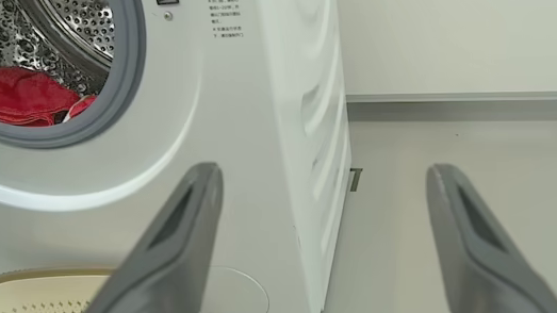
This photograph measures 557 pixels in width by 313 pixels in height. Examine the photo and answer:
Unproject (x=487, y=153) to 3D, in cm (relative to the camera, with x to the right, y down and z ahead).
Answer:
(41.6, -0.7, 103.2)

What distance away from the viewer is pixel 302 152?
592 millimetres

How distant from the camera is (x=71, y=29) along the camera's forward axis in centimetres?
68.8

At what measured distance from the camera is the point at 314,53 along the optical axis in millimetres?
663

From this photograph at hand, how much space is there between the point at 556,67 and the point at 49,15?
902 millimetres

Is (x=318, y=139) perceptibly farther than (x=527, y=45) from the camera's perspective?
No

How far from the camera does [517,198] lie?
88.4 centimetres

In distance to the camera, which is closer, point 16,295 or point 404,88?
point 16,295

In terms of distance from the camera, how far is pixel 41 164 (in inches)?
24.54

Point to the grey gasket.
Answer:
(131, 58)

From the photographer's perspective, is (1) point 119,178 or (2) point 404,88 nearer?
(1) point 119,178

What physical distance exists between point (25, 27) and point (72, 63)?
0.259ft

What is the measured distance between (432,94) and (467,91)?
69 mm

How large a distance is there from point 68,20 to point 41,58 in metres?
0.060

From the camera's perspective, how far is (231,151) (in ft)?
1.765

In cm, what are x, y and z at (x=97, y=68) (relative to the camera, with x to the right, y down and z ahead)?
(-23.5, -11.4, 68.9)

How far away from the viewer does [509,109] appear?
1.188 metres

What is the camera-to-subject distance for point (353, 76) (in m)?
1.101
